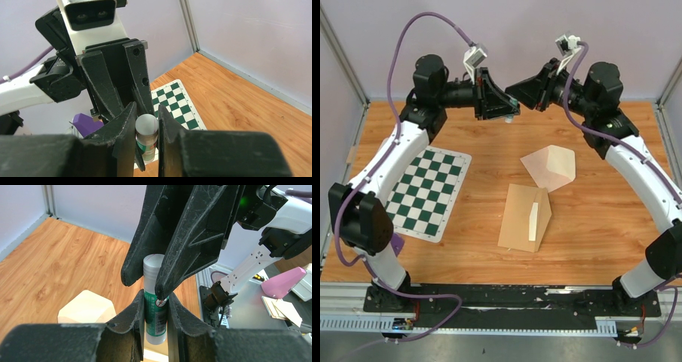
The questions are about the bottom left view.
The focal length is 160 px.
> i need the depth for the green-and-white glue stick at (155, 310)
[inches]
5 inches
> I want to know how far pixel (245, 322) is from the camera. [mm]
705 millimeters
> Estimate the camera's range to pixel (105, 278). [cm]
59 centimeters
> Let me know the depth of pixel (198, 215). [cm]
9 centimeters
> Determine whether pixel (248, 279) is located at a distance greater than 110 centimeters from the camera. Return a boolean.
false
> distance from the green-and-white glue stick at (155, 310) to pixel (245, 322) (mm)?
723 millimeters
